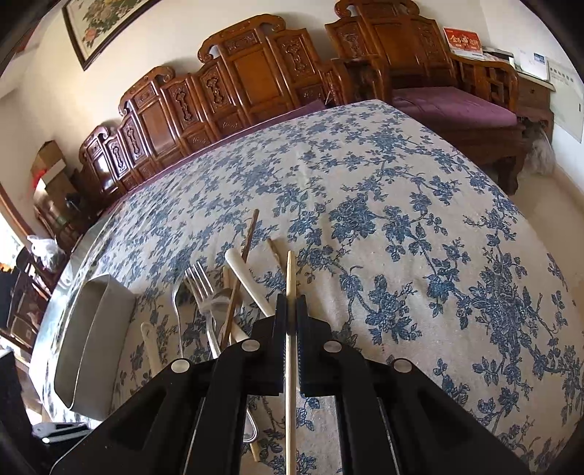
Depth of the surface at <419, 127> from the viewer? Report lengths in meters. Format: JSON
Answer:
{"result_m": 0.322}
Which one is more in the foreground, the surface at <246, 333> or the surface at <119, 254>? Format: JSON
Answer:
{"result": "surface at <246, 333>"}
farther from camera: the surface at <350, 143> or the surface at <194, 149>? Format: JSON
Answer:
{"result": "surface at <194, 149>"}
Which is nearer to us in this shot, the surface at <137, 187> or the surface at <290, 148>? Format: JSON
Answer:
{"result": "surface at <290, 148>"}
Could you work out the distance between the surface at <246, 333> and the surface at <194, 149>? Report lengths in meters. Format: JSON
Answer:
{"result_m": 1.352}
